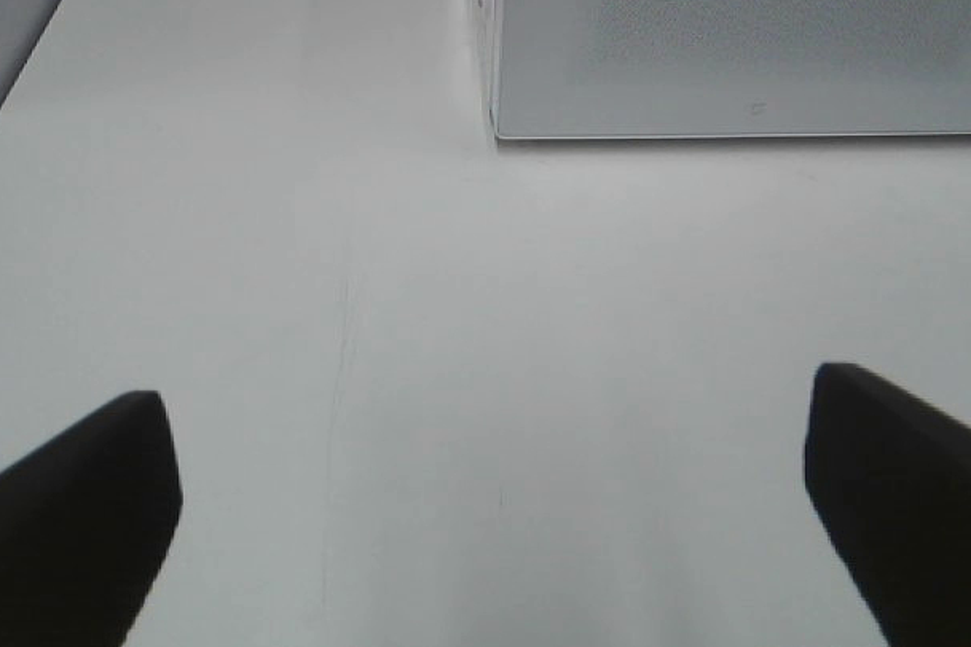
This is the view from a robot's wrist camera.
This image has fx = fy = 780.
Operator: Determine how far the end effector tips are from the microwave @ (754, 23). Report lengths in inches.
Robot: 17.0 inches
